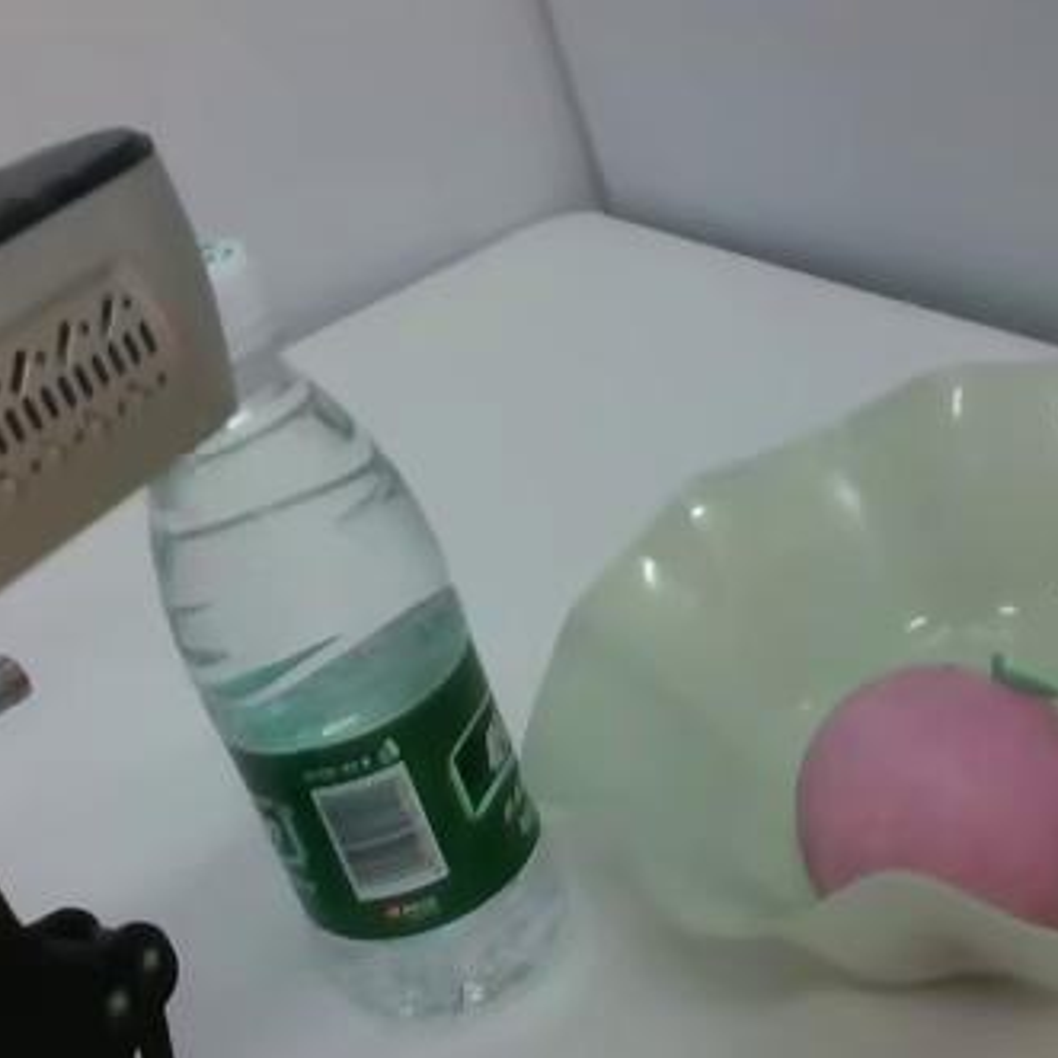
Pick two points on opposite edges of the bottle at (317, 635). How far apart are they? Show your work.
True size: about 5.8 cm
Opposite edges: (200, 693), (448, 573)
Size in the image = sqrt((448 - 200)^2 + (693 - 573)^2) = 276 px
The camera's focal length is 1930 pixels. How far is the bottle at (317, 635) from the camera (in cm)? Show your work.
Distance = focal length * true size / size in the image = 1930 * 5.8 / 276 = 40.6 cm
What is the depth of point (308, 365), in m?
0.836
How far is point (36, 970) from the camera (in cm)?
32.8
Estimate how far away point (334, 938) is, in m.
0.435
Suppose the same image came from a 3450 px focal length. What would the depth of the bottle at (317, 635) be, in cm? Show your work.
Distance = focal length * true size / size in the image = 3450 * 5.8 / 276 = 72.5 cm
